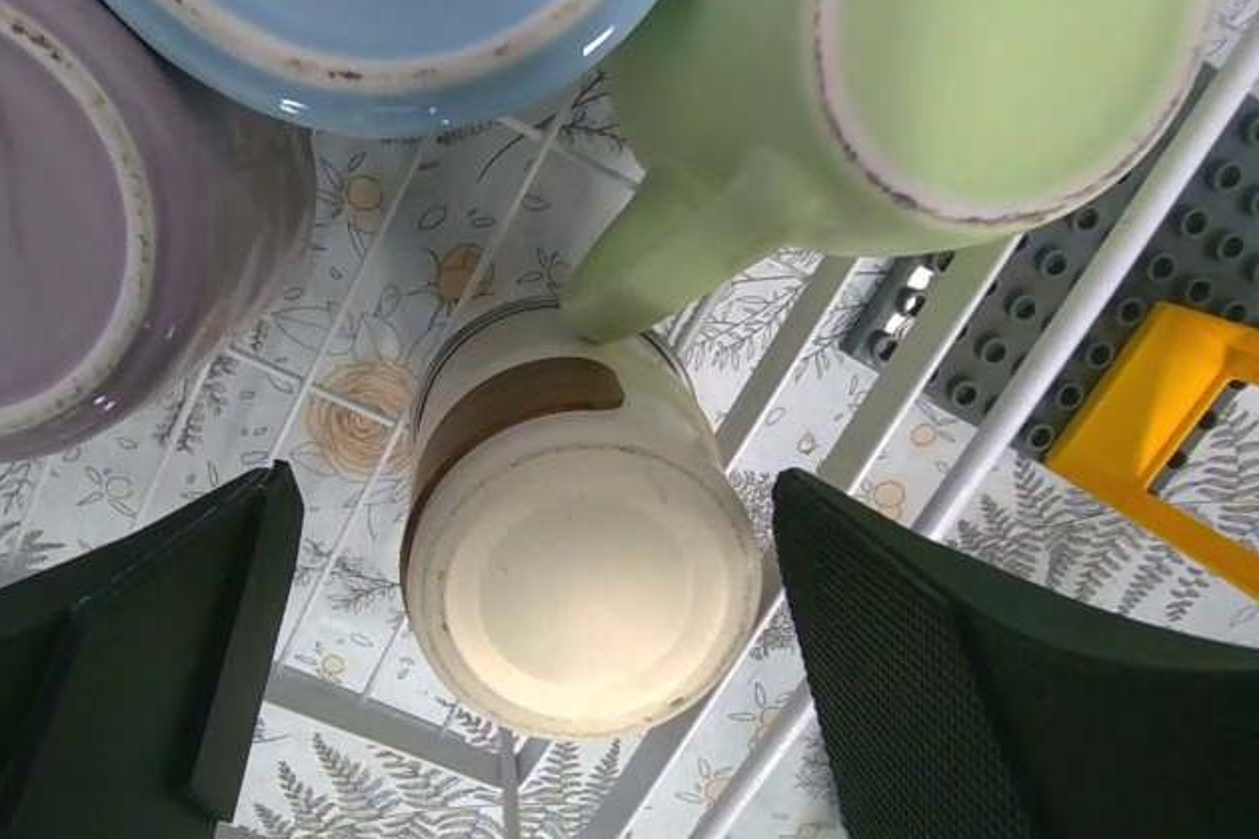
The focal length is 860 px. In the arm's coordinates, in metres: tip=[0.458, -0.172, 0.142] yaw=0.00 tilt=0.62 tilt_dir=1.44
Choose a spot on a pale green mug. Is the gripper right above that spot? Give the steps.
Pale green mug: pixel (902, 70)
Going straight down, the gripper lands at: (531, 476)
Error right in the picture ≈ 0.047 m
Error up in the picture ≈ 0.066 m
Picture right, in the arm's axes = (cos(yaw), sin(yaw)) = (cos(0.00), sin(0.00)) = (1.000, 0.000)
Picture up, in the arm's axes = (-sin(yaw), cos(yaw)) = (0.000, 1.000)
Move = error right * picture right + error up * picture up = 0.047 * (1.000, 0.000) + 0.066 * (0.000, 1.000) = (0.047, 0.066) m
Target = tip + move = (0.458, -0.172) + (0.047, 0.066) = (0.505, -0.106) m
Length of the move = sqrt(0.047^2 + 0.066^2) = 0.081 m
Lined up (within 0.02 m)? 0.081 >= 0.02, so no
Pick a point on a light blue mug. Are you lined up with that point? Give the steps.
Light blue mug: pixel (382, 8)
Going straight down, the gripper lands at: (531, 476)
Error right in the picture ≈ -0.022 m
Error up in the picture ≈ 0.074 m
Picture right, in the arm's axes = (cos(yaw), sin(yaw)) = (cos(0.00), sin(0.00)) = (1.000, 0.000)
Picture up, in the arm's axes = (-sin(yaw), cos(yaw)) = (0.000, 1.000)
Move = error right * picture right + error up * picture up = -0.022 * (1.000, 0.000) + 0.074 * (0.000, 1.000) = (-0.022, 0.074) m
Target = tip + move = (0.458, -0.172) + (-0.022, 0.074) = (0.436, -0.098) m
Length of the move = sqrt((-0.022)^2 + 0.074^2) = 0.077 m
Lined up (within 0.02 m)? 0.077 >= 0.02, so no
